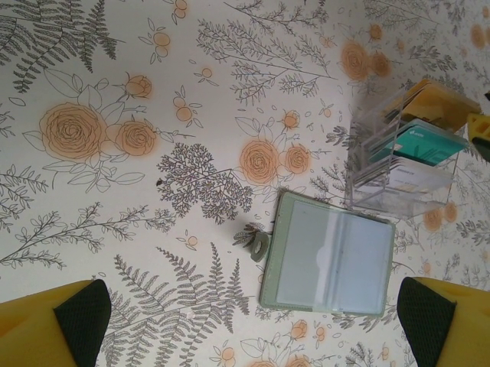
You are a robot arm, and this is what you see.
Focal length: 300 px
Prompt: How far should I advance the hand so its fingertips are level with the card holder located at (329, 255) in m?
Response: 0.166 meters or so.

Prompt: Advance the TCP 0.3 meters along its approach direction: would it remain short of the credit cards located at (417, 145)? Write 1 for yes and 0 for no.
Response: 0

Prompt: how far left-right is the credit cards located at (417, 145) relative to the hand
In m, please.
Response: Around 0.162 meters right.

Prompt: lateral offset of the pale grey card located at (409, 180) from the gripper fingers in m?
Response: That's 0.161 meters right.

Prompt: Lateral offset direction of the card holder located at (329, 255) relative to the TCP: left or right?
Response: Right, that's it.

Prompt: What's the along-axis gap between the gripper tips and the pale grey card located at (409, 180) in m?
Response: Approx. 0.201 meters.

